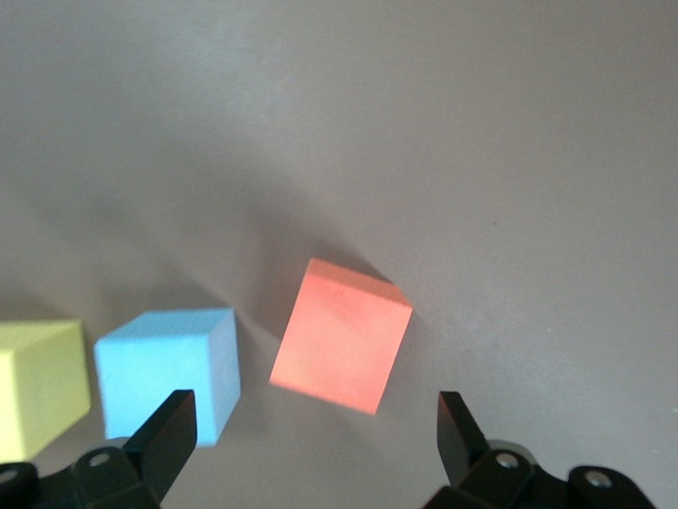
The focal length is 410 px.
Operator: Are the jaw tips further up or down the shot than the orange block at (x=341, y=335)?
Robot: Down
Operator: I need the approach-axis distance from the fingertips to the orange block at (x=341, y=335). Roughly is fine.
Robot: 0.05 meters
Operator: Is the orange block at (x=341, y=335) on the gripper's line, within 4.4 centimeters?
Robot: Yes
